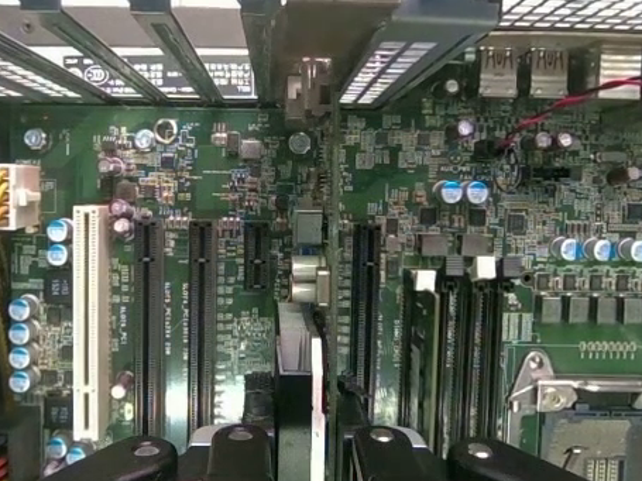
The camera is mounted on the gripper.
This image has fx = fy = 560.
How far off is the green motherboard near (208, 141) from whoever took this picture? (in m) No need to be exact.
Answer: 0.21
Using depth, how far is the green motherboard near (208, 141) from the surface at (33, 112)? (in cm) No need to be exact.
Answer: 7
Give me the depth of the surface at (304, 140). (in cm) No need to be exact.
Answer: 21
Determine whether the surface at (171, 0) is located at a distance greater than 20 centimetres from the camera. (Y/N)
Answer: N
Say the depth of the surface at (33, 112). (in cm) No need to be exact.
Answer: 20
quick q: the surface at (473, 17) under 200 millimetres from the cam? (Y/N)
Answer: Y
